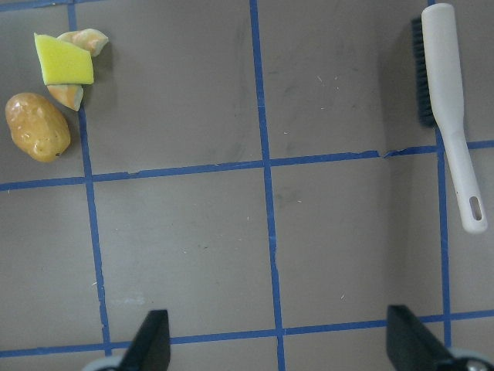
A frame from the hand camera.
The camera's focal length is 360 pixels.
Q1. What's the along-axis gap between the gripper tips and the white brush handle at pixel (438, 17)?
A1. 288 mm

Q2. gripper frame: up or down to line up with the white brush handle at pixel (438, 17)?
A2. Up

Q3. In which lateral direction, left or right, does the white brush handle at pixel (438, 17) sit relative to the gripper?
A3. Right

